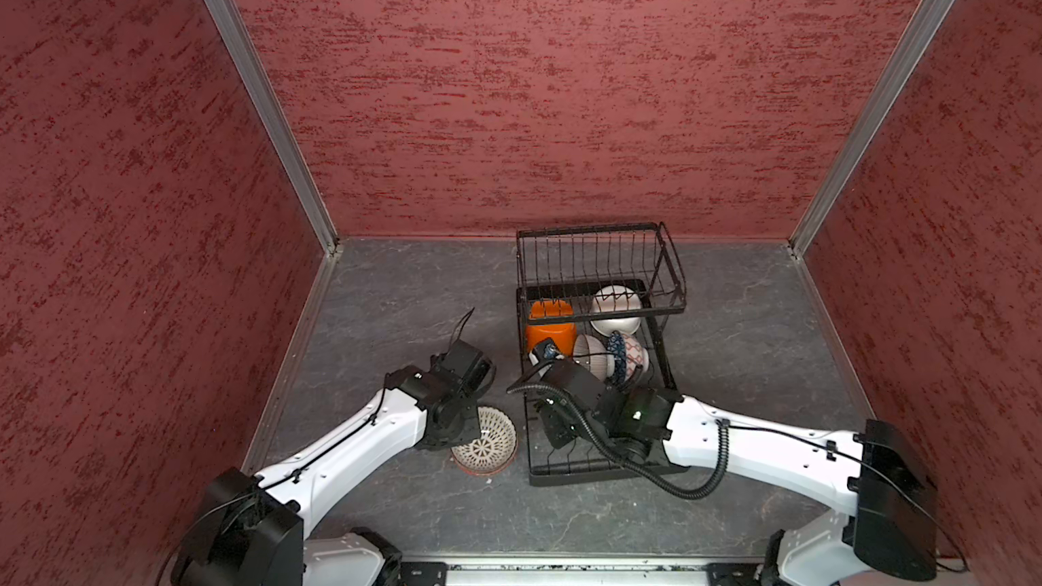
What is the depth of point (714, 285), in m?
1.16
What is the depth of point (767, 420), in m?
0.50
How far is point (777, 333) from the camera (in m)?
1.07
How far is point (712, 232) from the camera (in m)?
1.25
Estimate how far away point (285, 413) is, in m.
0.95
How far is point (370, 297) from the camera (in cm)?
112.6
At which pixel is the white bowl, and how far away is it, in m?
(627, 326), 1.007 m
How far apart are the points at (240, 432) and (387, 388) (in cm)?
53.0
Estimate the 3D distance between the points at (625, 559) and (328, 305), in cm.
80.9
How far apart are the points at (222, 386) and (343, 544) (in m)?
0.44
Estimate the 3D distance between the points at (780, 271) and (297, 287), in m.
1.14
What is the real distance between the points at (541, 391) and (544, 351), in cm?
10.1
